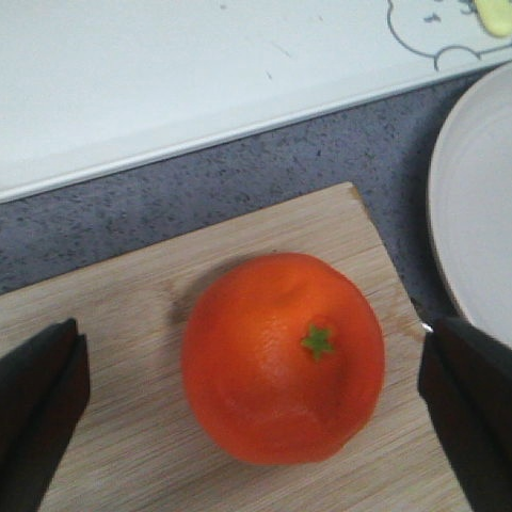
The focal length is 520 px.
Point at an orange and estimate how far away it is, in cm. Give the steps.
Position in the image: (284, 354)
Edges: (283, 254), (283, 463)
Size in pixels = 463 - 254 = 209 px
True size ≈ 6.8 cm
Depth = focal length · true size / size in pixels = 520 · 6.8 / 209 = 16.9 cm
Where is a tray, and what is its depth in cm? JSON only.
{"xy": [40, 96], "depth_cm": 24.7}
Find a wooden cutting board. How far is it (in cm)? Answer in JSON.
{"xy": [140, 453], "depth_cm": 19.4}
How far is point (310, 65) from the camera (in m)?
0.28
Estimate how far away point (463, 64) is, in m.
0.30
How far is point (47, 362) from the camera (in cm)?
9.1
